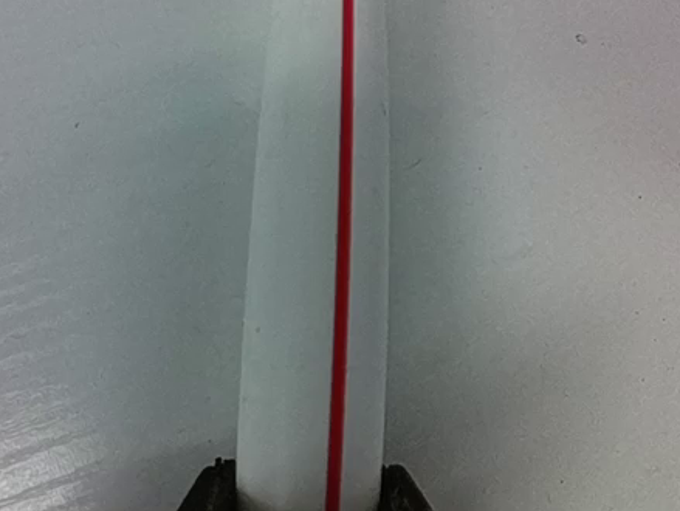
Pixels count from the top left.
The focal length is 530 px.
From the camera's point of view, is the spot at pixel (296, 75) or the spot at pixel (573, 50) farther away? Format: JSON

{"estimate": "spot at pixel (573, 50)"}

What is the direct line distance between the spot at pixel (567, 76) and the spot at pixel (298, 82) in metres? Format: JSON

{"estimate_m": 0.092}

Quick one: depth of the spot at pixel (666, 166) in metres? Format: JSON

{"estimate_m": 0.160}

